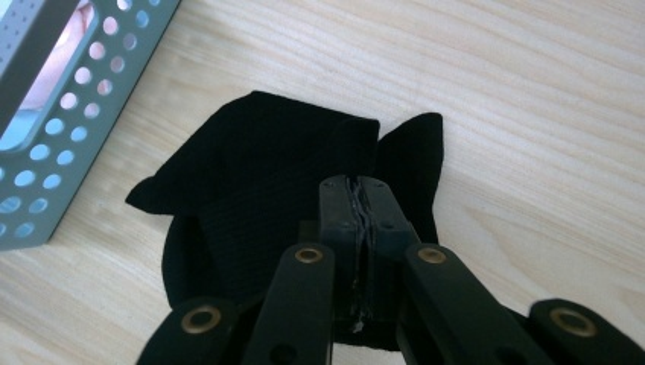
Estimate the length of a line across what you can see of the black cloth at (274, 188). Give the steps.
Actual span: about 15.9 cm
Opposite edges: (173, 219), (441, 138)
Apparent span = sqrt((441 - 173)^2 + (219 - 138)^2) = 280 px
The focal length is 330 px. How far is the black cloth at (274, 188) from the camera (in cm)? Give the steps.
Depth = focal length * actual span / apparent span = 330 * 15.9 / 280 = 18.7 cm
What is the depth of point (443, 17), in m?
0.195
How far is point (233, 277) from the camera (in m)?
0.179
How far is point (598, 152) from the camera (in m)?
0.178
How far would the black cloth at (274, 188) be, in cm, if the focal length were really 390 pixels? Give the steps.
Depth = focal length * actual span / apparent span = 390 * 15.9 / 280 = 22.1 cm
